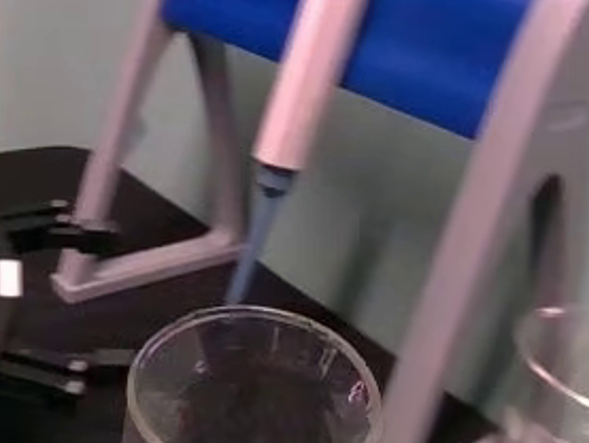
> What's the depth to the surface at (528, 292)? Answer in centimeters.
45.7 centimeters
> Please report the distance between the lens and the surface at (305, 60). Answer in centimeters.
41.6 centimeters
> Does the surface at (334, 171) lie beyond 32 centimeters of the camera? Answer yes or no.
yes
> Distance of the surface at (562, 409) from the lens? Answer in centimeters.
37.6 centimeters
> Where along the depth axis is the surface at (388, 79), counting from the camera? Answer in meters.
0.416 meters
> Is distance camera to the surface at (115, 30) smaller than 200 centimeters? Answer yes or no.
yes
